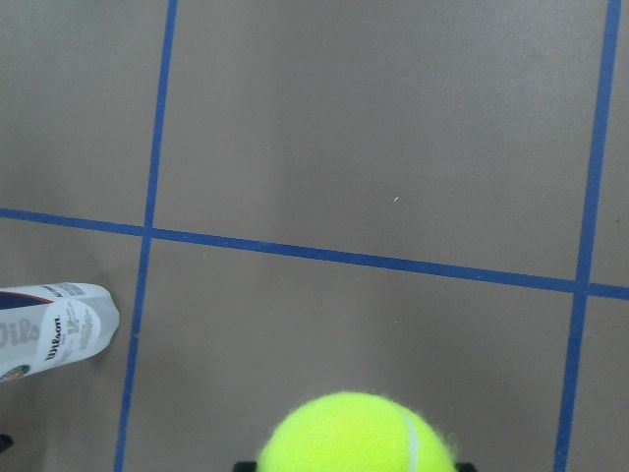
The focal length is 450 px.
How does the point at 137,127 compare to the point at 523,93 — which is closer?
the point at 523,93

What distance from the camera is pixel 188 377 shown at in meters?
0.44

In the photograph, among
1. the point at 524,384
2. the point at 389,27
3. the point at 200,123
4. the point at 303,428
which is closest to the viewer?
the point at 303,428

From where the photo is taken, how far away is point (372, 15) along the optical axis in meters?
0.41

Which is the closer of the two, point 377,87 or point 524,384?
point 524,384

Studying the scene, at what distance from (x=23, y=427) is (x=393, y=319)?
0.41 metres

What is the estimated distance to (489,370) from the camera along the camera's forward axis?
1.243ft

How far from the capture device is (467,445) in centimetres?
38.1

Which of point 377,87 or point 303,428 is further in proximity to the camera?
point 377,87

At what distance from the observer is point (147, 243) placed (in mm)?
453

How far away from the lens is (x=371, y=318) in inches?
15.83

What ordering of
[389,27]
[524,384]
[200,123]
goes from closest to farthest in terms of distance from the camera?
[524,384] < [389,27] < [200,123]

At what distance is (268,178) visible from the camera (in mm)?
427

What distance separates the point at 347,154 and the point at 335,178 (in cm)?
2.4

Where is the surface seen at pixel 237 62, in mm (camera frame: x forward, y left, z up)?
(438, 75, 166)

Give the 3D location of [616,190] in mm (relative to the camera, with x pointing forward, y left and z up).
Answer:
(362, -242, 35)

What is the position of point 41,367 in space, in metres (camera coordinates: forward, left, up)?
(0.358, 0.216, -0.105)

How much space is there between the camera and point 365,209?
40.6cm

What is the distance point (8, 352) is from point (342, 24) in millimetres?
380

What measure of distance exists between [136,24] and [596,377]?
53.5 centimetres

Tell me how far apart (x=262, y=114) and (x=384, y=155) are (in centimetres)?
12.3

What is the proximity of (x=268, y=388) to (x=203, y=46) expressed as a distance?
13.23 inches

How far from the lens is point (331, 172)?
0.41 meters
